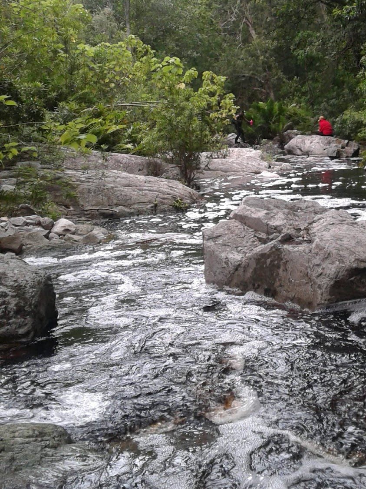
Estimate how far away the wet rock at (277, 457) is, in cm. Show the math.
Opposite edges: (249, 454), (304, 454)
Actual span ≈ 26.3 cm
Span in pixels = 304 − 249 = 55 px
Focal length ≈ 580 px
Depth = focal length × actual span ÷ span in pixels = 580 × 26.3 ÷ 55 = 277.3 cm
